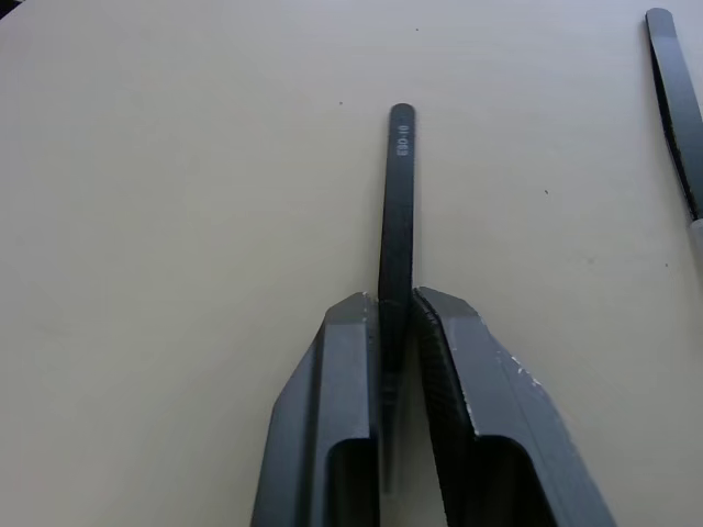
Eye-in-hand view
Looking through the camera, the point at [584, 359] is about 9.0 centimeters away.
The distance of the point at [441, 132] from the point at [352, 227] is about 4.1 centimeters.
Between the point at [441, 132] and the point at [473, 358], the one more in the foreground is the point at [473, 358].
The distance between the lens and the point at [646, 197] is 11.1 centimeters.
The camera depth at the point at [643, 299] is 9.7 centimeters.
